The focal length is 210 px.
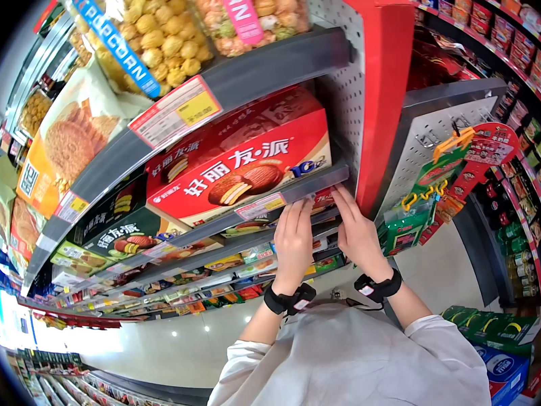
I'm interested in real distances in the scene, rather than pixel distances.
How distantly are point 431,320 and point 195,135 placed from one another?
1.622 ft

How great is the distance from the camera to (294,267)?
311 mm

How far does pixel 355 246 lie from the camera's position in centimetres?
33.0

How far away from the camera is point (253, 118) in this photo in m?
0.227

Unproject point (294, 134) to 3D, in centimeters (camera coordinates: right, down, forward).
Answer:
(2.6, -7.7, 22.5)

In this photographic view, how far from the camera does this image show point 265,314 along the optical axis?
1.098ft

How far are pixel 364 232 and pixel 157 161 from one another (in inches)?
13.34

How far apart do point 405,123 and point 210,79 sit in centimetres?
17.7

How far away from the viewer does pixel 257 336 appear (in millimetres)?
327

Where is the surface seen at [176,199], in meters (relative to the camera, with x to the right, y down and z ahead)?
(-0.124, -0.005, 0.254)

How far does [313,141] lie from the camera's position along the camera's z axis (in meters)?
0.244

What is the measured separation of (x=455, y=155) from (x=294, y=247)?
0.263m

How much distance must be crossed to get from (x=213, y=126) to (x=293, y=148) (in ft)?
0.349

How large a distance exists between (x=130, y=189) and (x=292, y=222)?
0.835 feet

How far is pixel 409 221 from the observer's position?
0.995 ft

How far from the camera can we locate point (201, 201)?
0.279 metres

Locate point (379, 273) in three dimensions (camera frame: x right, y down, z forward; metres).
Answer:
(0.192, 0.124, 0.316)

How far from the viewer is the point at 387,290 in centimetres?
30.5
